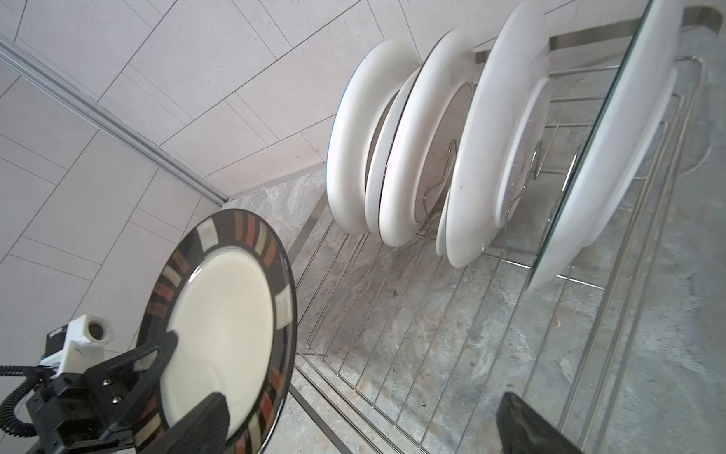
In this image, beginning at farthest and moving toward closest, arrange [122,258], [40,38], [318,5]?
[122,258] > [40,38] > [318,5]

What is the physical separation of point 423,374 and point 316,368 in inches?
6.00

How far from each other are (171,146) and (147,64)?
0.220 metres

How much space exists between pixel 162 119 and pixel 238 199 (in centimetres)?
23.3

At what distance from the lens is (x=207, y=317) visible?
267 mm

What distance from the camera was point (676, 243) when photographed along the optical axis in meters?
0.252

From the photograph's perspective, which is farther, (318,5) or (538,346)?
(318,5)

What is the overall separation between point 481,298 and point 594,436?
0.445ft

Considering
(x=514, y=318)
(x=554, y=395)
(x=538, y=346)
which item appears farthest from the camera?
(x=514, y=318)

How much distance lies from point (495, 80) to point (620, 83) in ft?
0.194

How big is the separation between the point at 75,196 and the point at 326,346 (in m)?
0.651

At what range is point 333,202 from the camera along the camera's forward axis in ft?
0.952

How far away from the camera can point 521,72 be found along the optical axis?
7.47 inches

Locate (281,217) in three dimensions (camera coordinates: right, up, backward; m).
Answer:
(-0.183, 0.017, -0.611)

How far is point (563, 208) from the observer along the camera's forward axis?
0.152m

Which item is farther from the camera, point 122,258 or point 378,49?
point 122,258

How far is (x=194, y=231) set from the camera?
289 mm

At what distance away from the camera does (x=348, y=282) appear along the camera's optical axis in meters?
0.419

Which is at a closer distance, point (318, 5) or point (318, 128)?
point (318, 5)

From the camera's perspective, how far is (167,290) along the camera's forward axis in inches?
11.53

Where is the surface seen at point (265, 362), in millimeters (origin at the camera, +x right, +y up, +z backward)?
(-73, -94, -197)

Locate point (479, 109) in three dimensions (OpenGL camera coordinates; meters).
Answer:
(0.070, 0.065, -0.175)

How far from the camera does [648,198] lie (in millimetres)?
279
